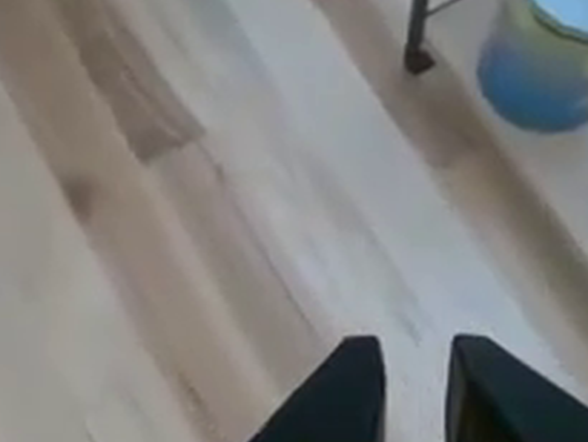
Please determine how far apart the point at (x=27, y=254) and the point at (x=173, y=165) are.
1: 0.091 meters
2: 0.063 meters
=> 1: 0.091 meters
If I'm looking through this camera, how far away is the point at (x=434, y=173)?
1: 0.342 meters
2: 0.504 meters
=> 2: 0.504 meters
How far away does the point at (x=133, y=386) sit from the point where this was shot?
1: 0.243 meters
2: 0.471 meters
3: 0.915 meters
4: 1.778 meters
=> 2: 0.471 meters
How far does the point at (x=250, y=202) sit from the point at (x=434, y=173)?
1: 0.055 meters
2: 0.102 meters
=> 2: 0.102 meters
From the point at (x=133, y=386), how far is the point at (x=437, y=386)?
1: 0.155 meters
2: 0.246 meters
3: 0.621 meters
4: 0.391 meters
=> 1: 0.155 meters
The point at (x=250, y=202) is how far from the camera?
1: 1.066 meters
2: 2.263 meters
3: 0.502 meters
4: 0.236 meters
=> 3: 0.502 meters
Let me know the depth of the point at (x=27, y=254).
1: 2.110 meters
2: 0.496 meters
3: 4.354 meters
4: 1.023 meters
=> 2: 0.496 meters
